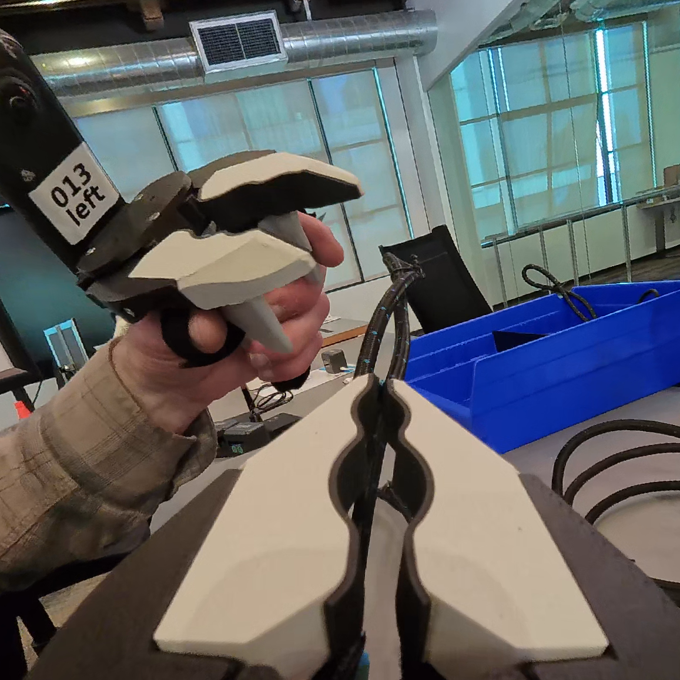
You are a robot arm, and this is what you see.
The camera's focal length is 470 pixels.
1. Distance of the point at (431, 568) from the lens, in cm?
The camera is 6.8 centimetres from the point at (431, 568).
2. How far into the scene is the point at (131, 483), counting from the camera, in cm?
About 32.9 centimetres from the camera.
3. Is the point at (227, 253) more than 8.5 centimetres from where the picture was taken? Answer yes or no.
yes
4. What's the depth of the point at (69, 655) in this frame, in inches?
About 2.3 inches.
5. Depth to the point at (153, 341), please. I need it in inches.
10.3 inches from the camera.
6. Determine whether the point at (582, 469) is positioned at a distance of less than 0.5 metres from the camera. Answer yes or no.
yes
